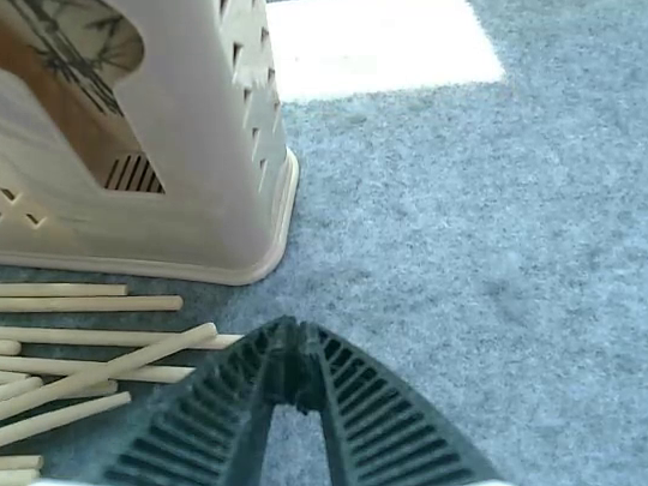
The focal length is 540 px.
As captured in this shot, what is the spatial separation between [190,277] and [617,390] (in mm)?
161

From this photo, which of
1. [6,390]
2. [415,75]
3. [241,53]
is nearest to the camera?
[241,53]

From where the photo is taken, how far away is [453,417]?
18.6cm

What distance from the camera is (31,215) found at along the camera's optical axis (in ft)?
0.638

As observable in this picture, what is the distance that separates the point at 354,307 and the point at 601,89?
0.168 m

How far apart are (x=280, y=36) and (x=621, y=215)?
191mm

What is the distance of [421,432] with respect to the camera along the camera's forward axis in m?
0.090

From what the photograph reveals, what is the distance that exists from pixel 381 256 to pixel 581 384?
0.279 ft

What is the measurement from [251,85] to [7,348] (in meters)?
0.134

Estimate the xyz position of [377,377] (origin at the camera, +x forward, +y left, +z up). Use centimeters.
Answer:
(10.5, -1.0, -2.6)

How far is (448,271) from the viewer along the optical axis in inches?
8.40

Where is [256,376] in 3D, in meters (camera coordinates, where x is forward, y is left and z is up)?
(0.109, 0.013, -0.027)

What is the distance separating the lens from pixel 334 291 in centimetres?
21.1

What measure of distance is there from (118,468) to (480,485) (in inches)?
2.06

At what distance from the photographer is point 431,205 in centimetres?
23.0

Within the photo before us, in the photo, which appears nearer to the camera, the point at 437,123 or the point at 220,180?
the point at 220,180

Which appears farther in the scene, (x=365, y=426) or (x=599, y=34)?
(x=599, y=34)

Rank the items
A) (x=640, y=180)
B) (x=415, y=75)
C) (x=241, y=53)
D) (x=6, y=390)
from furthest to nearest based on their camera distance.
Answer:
(x=415, y=75)
(x=640, y=180)
(x=6, y=390)
(x=241, y=53)

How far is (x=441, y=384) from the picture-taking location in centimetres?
19.1

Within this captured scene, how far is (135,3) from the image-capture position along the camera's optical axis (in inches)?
4.19

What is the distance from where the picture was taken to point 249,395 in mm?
102

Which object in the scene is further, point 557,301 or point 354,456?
point 557,301

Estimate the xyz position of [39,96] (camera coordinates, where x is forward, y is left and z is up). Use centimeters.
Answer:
(13.8, 7.2, 3.7)
